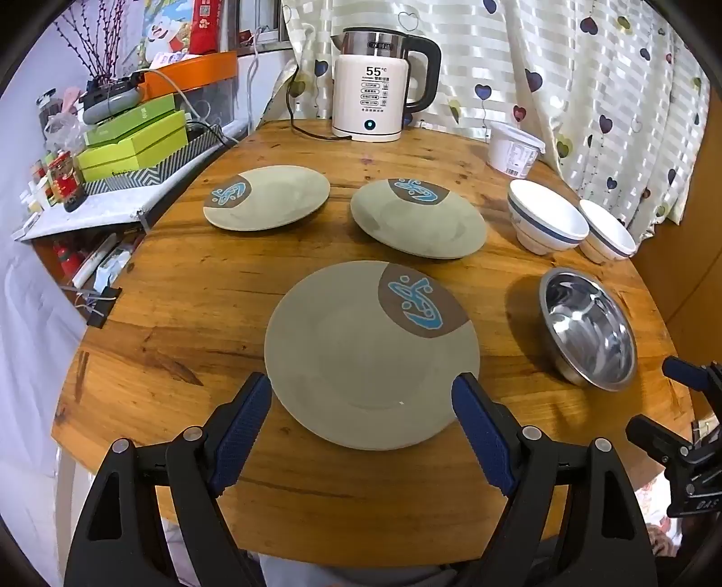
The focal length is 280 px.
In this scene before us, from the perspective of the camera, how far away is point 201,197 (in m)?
0.318

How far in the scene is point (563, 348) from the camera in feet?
0.509

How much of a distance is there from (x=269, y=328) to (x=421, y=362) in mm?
108

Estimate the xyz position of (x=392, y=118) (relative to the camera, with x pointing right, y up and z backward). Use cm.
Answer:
(6.3, 34.9, -43.9)

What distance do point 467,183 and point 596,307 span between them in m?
0.273

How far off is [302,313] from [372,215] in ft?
0.453

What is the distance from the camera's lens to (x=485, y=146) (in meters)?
0.554

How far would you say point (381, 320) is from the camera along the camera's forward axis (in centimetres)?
20.6

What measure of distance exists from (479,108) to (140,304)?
809 mm

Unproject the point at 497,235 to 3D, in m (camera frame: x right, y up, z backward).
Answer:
(0.166, 0.081, -0.297)

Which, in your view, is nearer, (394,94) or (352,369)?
(352,369)

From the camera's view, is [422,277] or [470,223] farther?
[470,223]

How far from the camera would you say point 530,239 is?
0.850 ft

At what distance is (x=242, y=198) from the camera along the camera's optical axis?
29.5 centimetres

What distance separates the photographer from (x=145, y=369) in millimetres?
167

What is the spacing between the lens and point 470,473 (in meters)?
0.141

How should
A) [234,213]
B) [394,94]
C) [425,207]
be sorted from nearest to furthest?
[234,213], [425,207], [394,94]

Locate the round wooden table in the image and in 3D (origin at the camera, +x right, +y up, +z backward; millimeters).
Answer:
(189, 316), at (-141, -11, -201)
